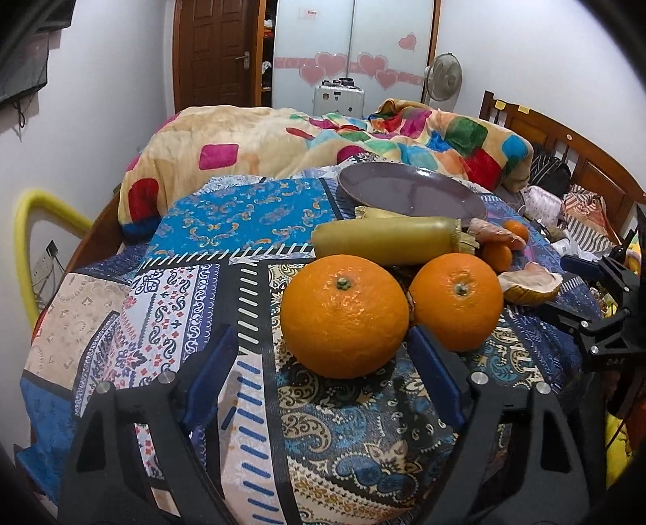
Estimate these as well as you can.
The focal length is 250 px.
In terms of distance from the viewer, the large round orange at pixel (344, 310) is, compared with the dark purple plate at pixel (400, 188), closer.
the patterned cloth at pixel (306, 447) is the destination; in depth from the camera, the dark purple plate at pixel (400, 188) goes closer
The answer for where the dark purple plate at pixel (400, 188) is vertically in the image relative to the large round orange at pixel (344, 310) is up.
